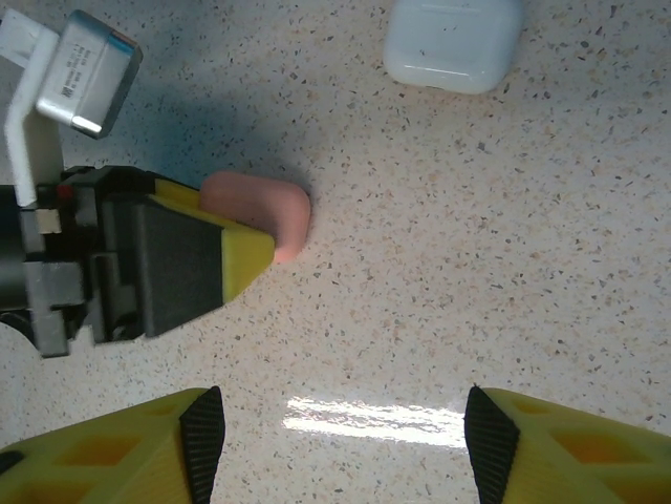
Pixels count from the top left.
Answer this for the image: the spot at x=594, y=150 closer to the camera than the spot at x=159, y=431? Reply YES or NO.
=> NO
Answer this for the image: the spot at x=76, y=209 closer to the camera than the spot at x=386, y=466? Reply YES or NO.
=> YES
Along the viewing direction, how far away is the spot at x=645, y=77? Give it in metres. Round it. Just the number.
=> 0.17
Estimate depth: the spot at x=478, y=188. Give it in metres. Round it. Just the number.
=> 0.20
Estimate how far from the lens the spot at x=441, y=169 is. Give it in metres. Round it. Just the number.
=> 0.21
